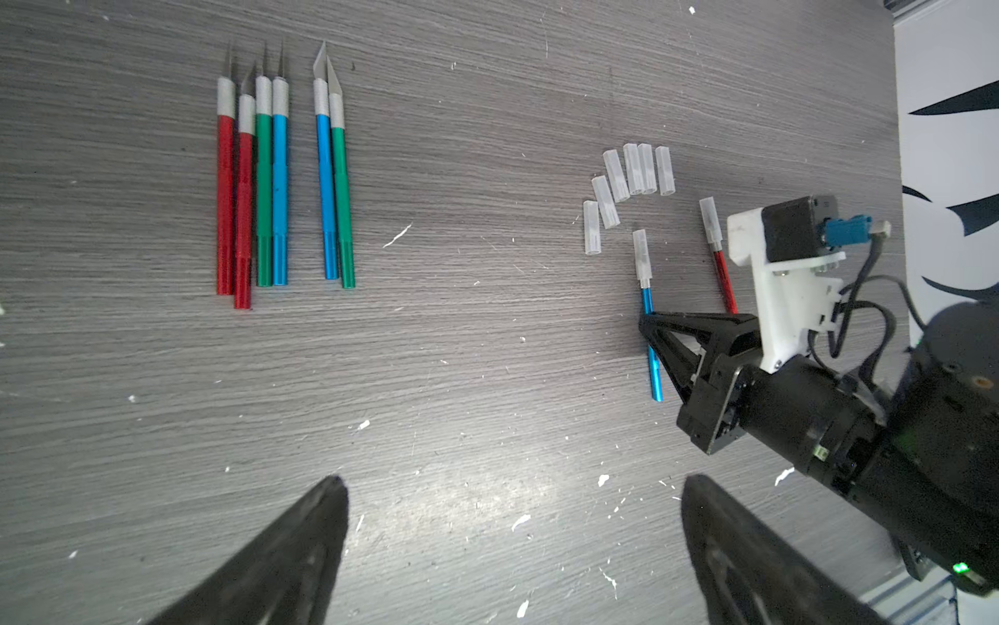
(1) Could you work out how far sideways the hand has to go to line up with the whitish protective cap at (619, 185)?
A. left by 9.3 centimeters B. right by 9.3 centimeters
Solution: B. right by 9.3 centimeters
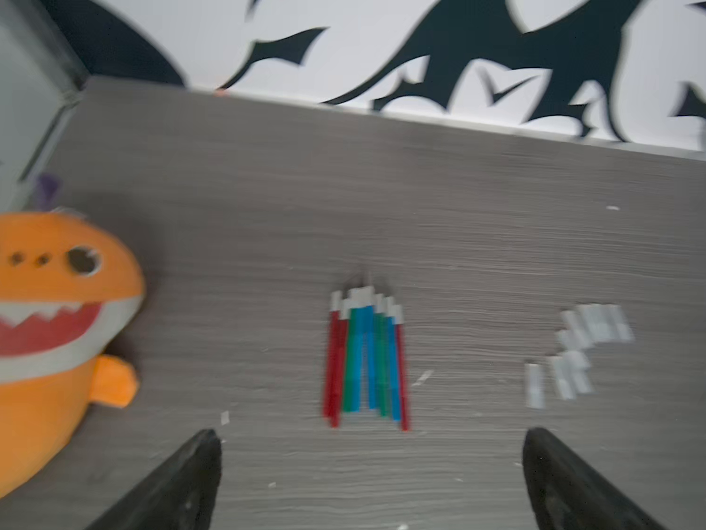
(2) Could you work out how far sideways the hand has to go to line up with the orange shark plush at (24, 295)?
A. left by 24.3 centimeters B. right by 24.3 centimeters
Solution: A. left by 24.3 centimeters
